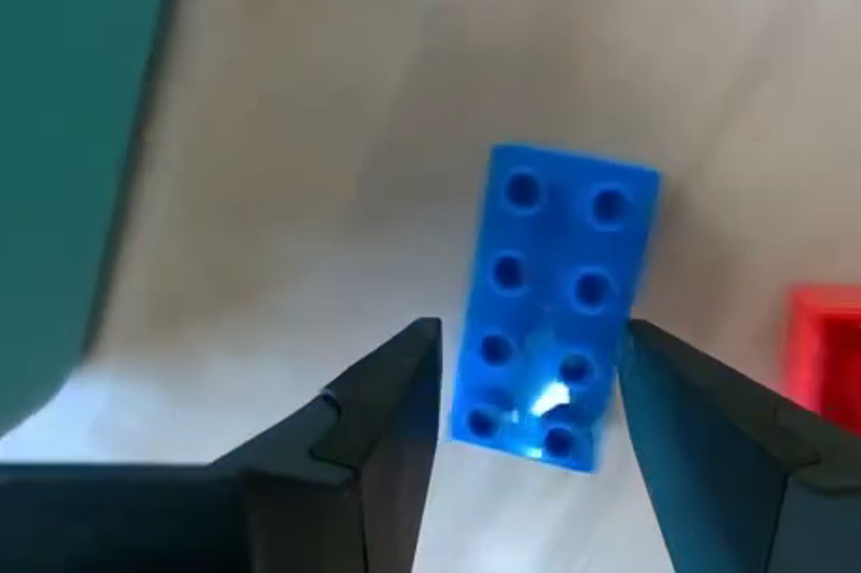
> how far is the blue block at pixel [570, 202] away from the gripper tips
1 in.
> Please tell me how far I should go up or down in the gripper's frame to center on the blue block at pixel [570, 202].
Up 1 in.
